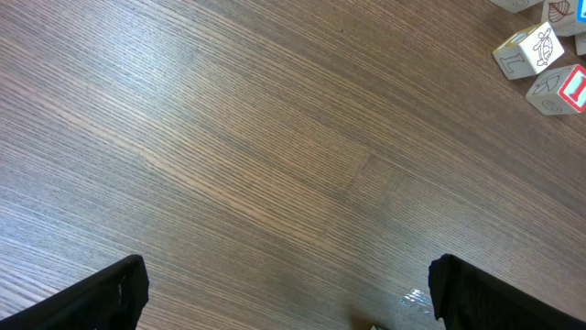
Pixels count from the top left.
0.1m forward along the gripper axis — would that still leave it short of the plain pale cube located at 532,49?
yep
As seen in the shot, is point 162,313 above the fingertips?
Nope.
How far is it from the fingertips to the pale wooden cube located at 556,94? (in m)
Distance from the claw tips to the pale wooden cube located at 556,94 is estimated at 0.284m.
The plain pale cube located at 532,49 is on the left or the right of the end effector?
The plain pale cube located at 532,49 is positioned to the gripper's right.
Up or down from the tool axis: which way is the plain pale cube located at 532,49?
For pointing at the plain pale cube located at 532,49, the required vertical shift in the gripper frame is up.
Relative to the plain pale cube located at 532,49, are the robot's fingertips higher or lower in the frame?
The robot's fingertips are lower in the frame.
